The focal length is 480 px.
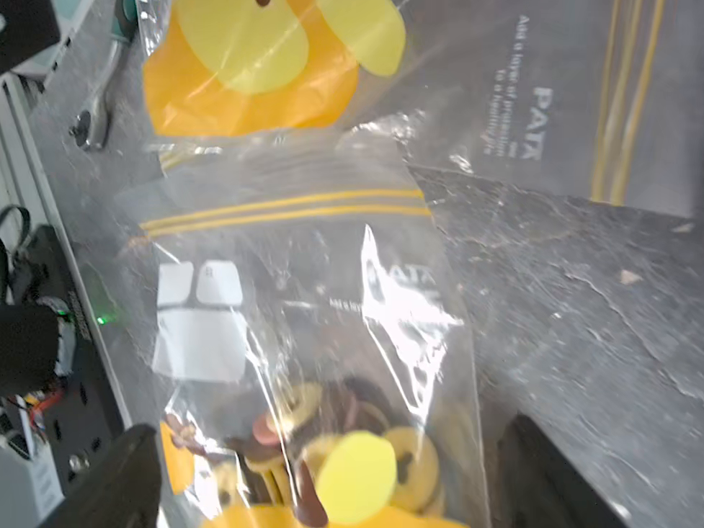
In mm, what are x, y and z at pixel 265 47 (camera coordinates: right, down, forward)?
(-40, -94, 211)

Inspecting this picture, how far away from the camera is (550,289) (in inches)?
8.10

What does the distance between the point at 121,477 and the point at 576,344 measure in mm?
170

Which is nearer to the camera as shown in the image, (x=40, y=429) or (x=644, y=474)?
(x=644, y=474)

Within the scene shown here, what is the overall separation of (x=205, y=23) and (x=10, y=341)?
250 mm

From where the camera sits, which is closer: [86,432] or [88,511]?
[88,511]

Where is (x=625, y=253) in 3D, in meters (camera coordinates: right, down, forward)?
(0.103, -0.005, 0.193)

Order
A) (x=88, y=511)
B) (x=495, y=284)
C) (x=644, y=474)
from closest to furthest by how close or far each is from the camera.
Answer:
(x=88, y=511) < (x=644, y=474) < (x=495, y=284)

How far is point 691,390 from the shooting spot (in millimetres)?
182

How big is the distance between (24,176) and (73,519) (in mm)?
488

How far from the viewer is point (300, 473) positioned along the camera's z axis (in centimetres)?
19.3

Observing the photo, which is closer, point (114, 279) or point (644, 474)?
point (644, 474)

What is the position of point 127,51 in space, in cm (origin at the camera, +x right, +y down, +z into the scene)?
(-18.8, -16.6, 37.4)

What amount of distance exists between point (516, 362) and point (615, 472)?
0.151 ft

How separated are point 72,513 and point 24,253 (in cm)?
42.5

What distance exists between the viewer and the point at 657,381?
187mm

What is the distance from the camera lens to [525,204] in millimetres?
211

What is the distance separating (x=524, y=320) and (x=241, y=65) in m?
0.164

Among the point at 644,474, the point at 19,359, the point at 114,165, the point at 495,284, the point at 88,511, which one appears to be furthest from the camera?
the point at 114,165

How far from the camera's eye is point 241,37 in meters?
0.212

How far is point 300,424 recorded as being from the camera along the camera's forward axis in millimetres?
197

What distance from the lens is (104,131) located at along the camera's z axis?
378mm

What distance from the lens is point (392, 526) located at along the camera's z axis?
0.184m
